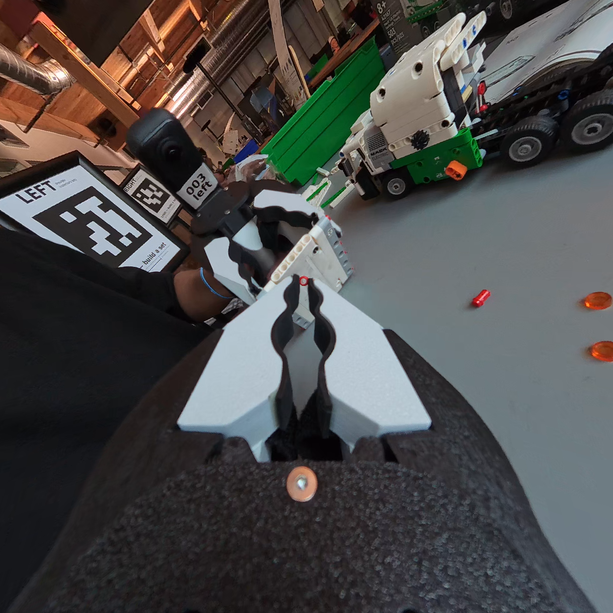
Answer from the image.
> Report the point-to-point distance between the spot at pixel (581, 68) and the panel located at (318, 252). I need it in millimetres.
203
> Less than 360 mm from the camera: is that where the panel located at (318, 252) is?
yep
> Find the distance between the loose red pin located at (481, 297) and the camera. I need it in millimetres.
147
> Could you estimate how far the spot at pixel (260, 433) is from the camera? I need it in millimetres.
70
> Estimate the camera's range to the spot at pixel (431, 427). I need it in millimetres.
63
